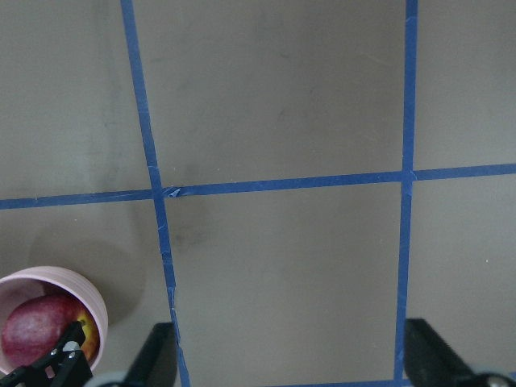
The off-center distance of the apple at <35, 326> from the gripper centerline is 0.21 meters to the left.
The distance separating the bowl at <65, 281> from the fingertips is 0.25 meters.
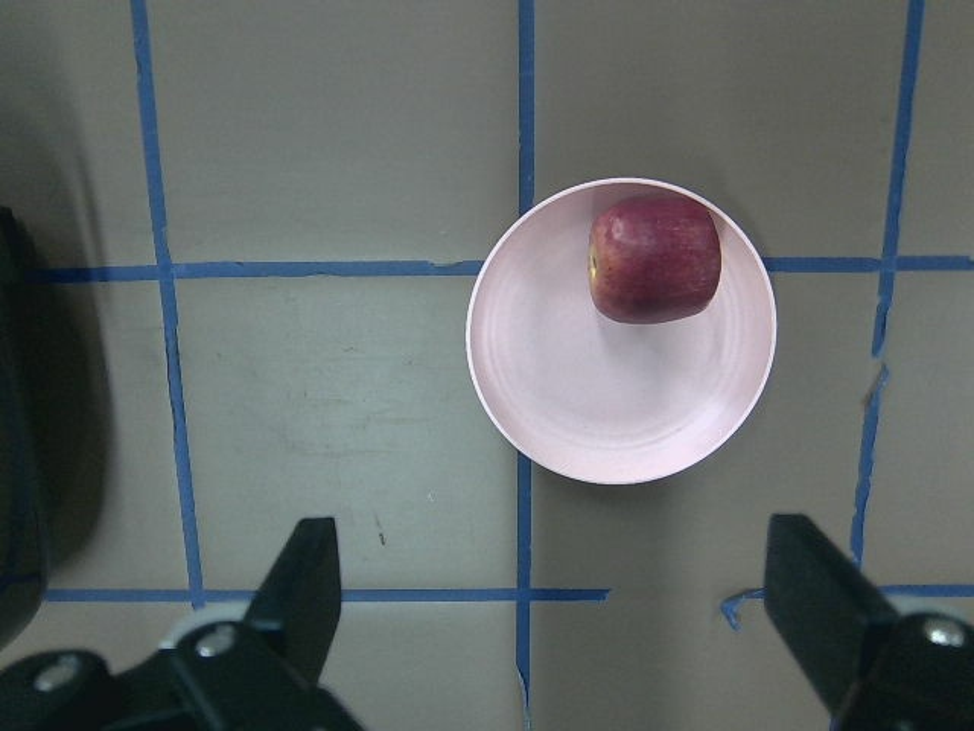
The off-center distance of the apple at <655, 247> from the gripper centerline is 0.07 meters to the right.
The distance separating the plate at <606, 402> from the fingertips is 0.32 meters.
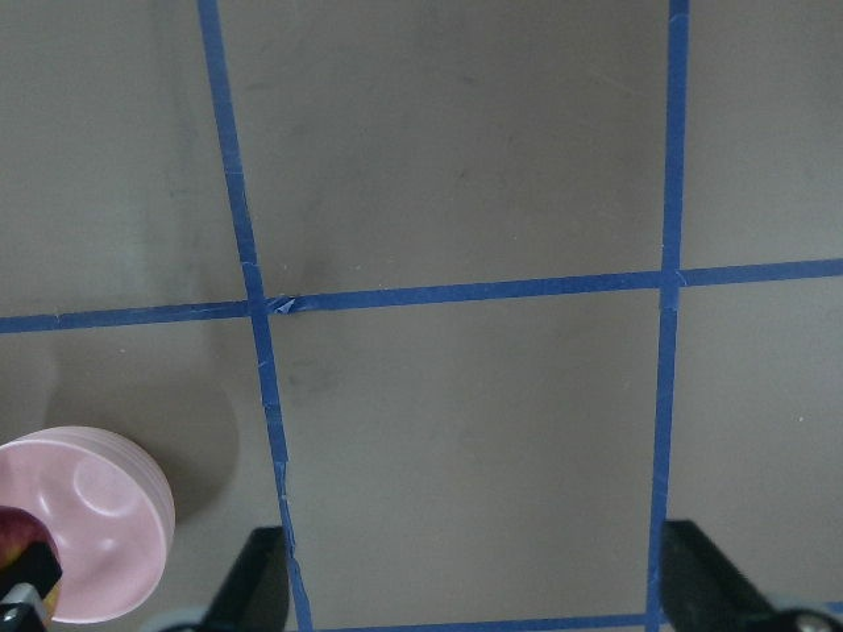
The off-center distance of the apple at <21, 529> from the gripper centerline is 0.20 meters to the left.
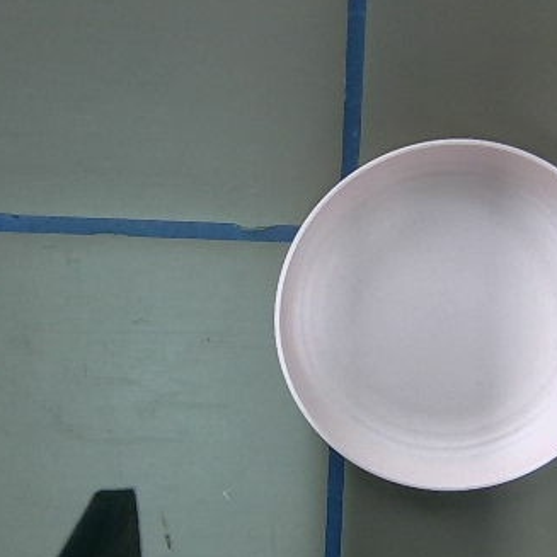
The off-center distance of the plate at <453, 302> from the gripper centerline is 0.06 meters to the right.
